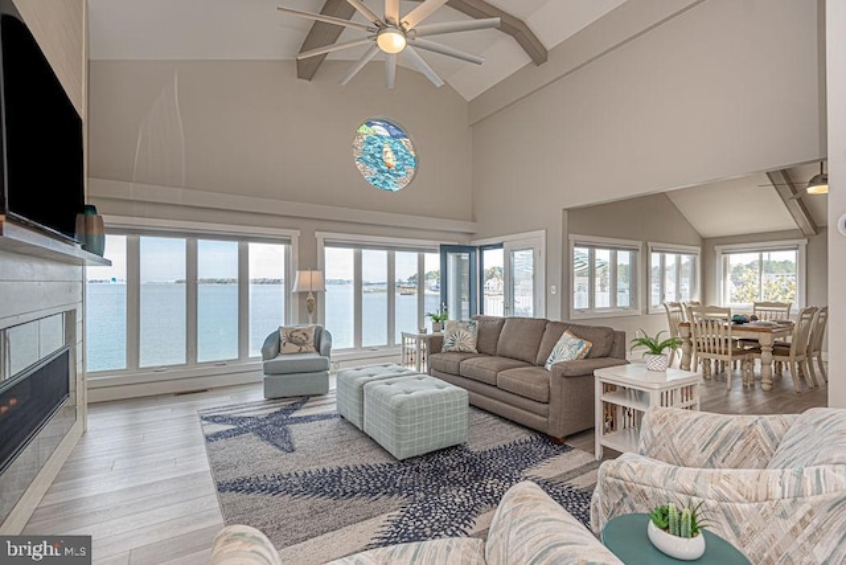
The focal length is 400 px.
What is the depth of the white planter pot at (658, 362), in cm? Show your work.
Endpoints: (643, 359), (669, 359)
Actual size ≈ 18.8 cm
Size in pixels = 669 - 643 = 26 px
Distance from the camera = focal length * actual size / size in pixels = 400 * 18.8 / 26 = 289.2 cm
